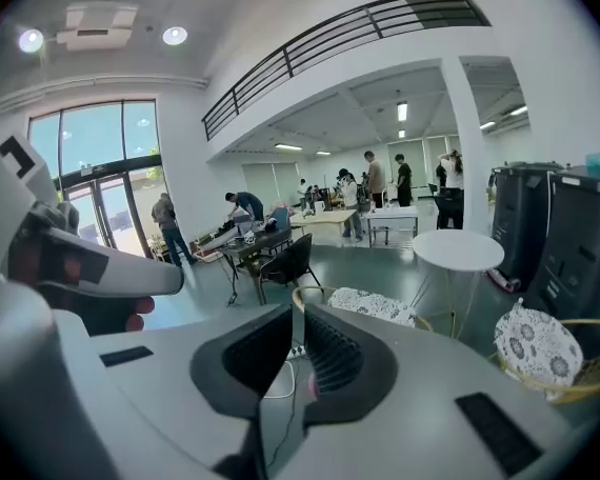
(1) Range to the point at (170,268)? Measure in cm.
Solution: 10.0cm
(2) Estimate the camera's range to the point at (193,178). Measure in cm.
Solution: 378.6cm
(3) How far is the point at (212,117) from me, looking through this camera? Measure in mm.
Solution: 3352mm
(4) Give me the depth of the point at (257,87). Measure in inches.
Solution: 94.3in
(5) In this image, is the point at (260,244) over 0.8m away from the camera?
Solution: yes
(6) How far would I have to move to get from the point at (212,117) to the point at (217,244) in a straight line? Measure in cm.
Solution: 424.9cm
